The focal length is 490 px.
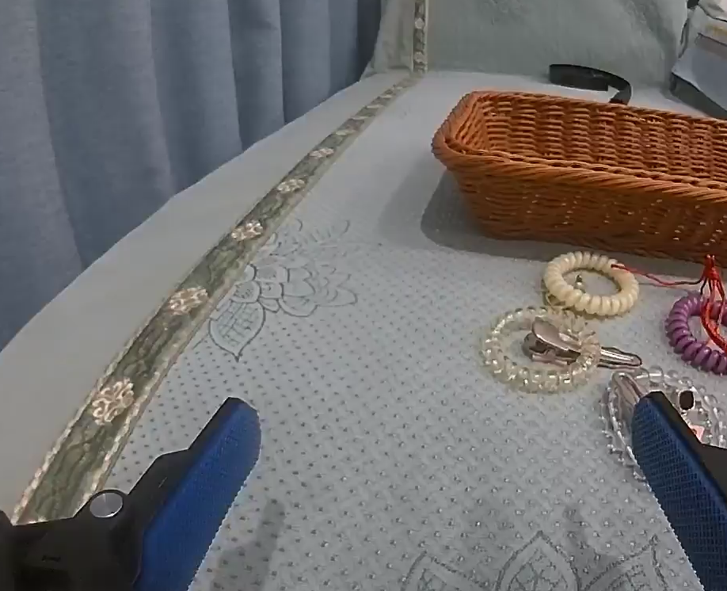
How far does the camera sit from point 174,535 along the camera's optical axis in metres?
0.074

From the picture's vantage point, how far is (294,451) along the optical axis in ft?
0.589

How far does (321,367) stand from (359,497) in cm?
7.1

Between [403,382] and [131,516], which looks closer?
[131,516]

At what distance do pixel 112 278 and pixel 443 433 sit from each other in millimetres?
269

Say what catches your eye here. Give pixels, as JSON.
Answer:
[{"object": "red cord", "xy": [710, 324]}, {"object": "cream coil band", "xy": [589, 283]}, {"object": "blue curtain", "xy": [50, 21]}, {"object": "brown wicker basket", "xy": [637, 164]}]

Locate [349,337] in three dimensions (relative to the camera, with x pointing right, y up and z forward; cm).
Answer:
(-0.7, -2.0, 23.5)

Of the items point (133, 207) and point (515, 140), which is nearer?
point (515, 140)

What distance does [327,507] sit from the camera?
0.519 feet

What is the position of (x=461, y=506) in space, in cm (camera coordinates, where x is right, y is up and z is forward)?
(3.1, -7.2, 15.3)

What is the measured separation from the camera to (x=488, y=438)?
0.176m

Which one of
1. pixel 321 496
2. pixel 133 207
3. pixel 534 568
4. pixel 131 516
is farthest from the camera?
pixel 133 207

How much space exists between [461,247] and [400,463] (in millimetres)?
161

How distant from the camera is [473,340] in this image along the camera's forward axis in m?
0.225

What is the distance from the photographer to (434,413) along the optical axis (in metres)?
0.189

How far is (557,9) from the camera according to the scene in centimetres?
94.4

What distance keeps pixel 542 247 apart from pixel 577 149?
149mm

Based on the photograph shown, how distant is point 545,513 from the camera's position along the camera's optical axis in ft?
0.476
